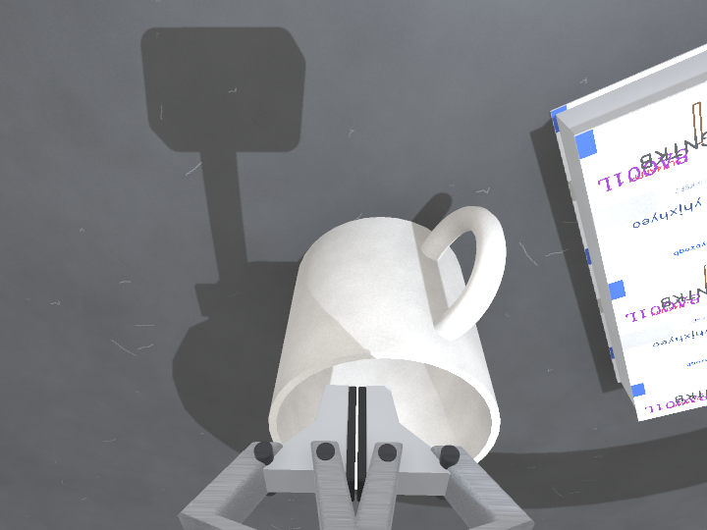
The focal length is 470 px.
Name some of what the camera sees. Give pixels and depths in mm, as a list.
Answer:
- mug [396, 315]: 167 mm

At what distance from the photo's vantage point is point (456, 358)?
159mm

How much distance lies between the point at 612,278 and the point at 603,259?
0.012m

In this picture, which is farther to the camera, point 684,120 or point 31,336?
point 31,336

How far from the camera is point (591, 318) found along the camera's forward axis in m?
0.257

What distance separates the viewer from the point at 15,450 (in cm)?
35.0

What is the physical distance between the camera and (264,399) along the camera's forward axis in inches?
12.06

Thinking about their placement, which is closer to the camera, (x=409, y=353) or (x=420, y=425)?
(x=409, y=353)

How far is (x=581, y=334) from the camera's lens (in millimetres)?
264

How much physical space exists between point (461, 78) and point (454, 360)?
110 mm

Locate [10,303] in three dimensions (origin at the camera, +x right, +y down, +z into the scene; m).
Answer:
(-0.192, 0.022, 0.262)

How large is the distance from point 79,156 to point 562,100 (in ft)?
0.684

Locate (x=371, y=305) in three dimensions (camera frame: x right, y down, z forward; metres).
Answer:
(0.007, 0.015, 0.172)

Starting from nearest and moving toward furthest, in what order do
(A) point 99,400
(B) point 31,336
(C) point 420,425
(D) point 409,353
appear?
(D) point 409,353 → (C) point 420,425 → (B) point 31,336 → (A) point 99,400

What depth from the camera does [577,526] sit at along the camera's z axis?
39.6cm

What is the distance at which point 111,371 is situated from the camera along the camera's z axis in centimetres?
29.4

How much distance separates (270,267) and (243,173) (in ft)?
0.175

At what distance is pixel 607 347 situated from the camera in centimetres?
27.0
